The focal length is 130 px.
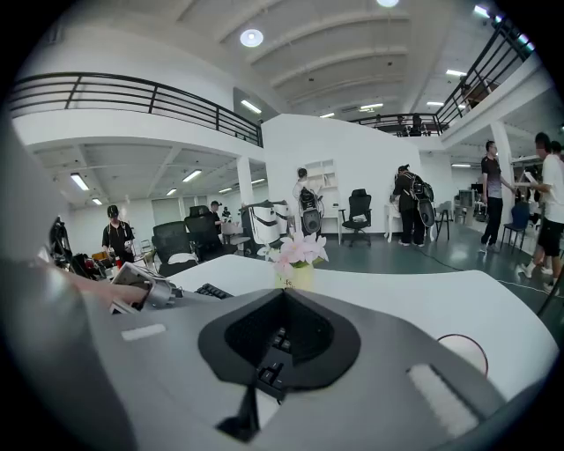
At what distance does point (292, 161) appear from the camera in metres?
3.195

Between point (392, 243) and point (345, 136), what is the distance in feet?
8.068

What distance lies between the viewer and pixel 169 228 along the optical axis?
1.521m

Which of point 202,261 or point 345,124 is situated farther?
point 345,124

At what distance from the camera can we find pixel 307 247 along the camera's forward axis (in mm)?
285

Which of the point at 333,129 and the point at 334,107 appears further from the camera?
the point at 334,107

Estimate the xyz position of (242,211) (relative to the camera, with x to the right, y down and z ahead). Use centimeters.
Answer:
(-83.7, -24.4, 262.6)

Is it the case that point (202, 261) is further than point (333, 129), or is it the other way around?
point (333, 129)

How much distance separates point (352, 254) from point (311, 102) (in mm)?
6527

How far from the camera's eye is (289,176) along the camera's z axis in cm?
330.3

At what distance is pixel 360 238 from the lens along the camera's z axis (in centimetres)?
255.0

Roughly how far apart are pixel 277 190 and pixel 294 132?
1.605 m

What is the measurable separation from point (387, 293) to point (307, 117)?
381.1 cm

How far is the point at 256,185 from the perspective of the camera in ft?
19.234

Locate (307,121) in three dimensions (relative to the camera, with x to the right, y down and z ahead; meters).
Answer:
(0.595, -2.537, 2.811)

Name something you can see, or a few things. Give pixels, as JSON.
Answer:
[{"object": "railed mezzanine", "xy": [133, 92]}]

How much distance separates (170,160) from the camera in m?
2.220

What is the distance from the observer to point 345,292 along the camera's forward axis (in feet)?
1.036
